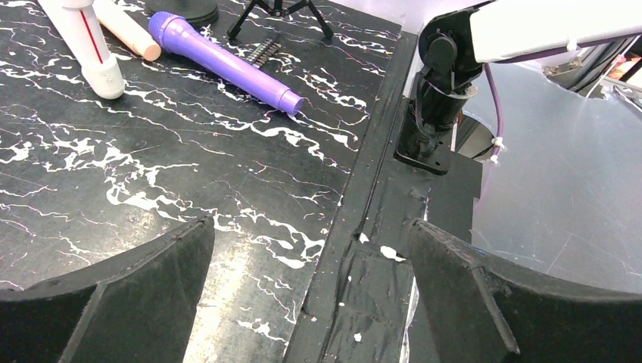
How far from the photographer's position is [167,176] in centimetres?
33.8

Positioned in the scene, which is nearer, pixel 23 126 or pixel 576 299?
pixel 576 299

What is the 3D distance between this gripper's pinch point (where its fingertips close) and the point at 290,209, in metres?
0.19

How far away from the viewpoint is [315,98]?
45.2cm

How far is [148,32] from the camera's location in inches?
18.64

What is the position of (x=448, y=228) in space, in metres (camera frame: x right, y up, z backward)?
(0.148, -0.049, -0.361)

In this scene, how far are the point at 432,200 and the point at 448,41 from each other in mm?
176

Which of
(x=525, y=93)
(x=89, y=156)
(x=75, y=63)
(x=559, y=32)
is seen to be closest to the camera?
(x=559, y=32)

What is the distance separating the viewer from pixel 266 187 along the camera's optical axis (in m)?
0.35

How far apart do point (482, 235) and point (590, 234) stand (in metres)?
0.15

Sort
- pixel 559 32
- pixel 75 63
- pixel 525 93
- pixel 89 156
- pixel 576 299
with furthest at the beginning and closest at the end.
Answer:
1. pixel 525 93
2. pixel 75 63
3. pixel 89 156
4. pixel 559 32
5. pixel 576 299

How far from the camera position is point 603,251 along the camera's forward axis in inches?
15.01

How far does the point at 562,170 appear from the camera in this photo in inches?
17.94

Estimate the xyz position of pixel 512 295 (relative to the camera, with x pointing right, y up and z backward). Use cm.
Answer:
(4.4, -2.4, -7.2)

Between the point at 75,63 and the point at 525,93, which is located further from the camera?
the point at 525,93

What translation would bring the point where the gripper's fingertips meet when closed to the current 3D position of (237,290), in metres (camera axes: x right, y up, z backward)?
(-0.065, -0.075, -0.135)

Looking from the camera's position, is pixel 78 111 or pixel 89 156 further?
pixel 78 111

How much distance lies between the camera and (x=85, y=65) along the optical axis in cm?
34.4

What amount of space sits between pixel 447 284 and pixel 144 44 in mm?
463

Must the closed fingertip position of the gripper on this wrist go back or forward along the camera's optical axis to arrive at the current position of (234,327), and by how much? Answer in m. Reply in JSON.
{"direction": "forward", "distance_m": 0.117}

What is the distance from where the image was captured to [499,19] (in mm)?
319

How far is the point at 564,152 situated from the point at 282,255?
1.475 feet

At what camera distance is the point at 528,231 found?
379 millimetres

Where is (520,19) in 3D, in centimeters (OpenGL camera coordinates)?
(19.5, 15.7, -30.7)

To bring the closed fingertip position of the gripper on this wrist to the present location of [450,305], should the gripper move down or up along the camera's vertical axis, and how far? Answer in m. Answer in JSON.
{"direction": "down", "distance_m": 0.021}

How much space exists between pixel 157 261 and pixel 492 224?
37.7cm

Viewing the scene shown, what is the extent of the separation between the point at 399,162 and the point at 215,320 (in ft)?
0.90
